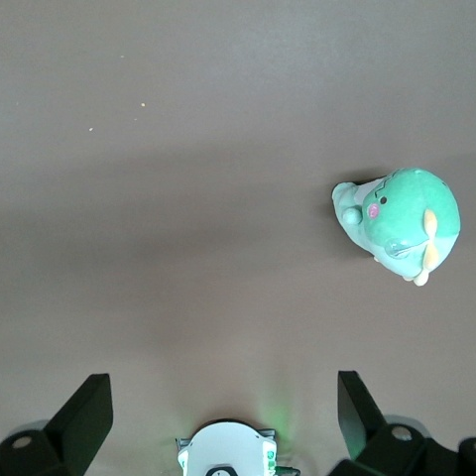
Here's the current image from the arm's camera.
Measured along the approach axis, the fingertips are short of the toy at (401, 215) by 24.7 centimeters.
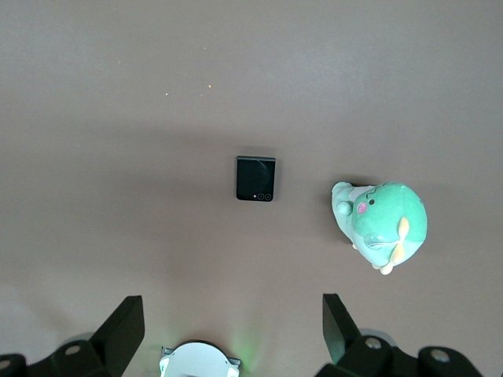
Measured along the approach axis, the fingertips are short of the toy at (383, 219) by 24.7 centimeters.
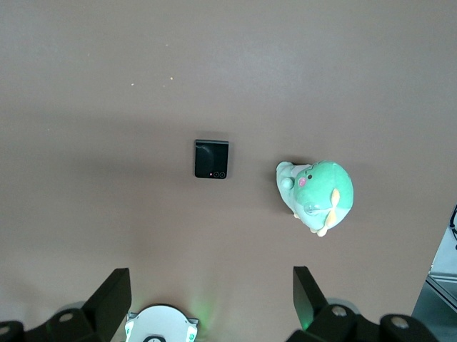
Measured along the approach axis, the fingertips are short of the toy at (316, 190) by 29.6 centimeters.
